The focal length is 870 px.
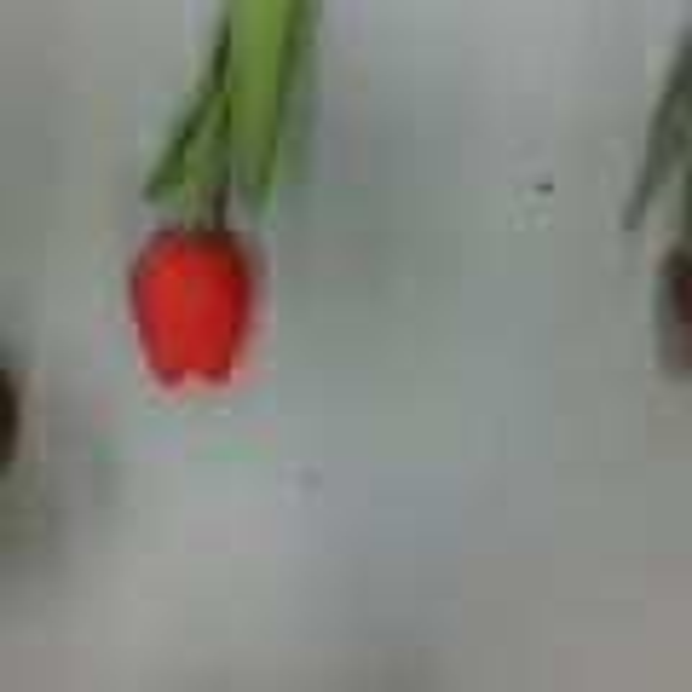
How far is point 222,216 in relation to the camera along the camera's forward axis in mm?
259

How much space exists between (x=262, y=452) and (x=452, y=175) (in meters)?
0.110

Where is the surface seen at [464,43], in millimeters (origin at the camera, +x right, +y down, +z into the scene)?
(24, -90, 239)

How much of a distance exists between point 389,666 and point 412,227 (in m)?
0.171

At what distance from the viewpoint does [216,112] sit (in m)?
0.239

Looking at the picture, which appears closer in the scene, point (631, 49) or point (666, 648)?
point (631, 49)

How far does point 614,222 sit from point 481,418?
74mm

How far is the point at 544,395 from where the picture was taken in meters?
0.283

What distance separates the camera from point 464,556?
0.310 m

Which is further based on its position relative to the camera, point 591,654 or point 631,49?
point 591,654

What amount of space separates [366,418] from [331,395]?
0.046 feet

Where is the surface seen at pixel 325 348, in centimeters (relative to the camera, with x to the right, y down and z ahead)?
(-1.5, -0.8, 27.7)

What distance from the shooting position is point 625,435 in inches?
11.38

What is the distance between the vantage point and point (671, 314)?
10.68 inches

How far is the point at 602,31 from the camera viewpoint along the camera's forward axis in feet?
0.780

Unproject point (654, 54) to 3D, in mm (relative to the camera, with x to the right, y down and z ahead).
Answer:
(76, -86, 240)

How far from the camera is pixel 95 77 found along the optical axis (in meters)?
0.243

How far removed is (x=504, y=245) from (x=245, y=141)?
0.085 meters

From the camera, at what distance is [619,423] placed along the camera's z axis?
11.31 inches

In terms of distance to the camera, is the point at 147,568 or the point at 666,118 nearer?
the point at 666,118

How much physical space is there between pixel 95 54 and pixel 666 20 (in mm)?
154
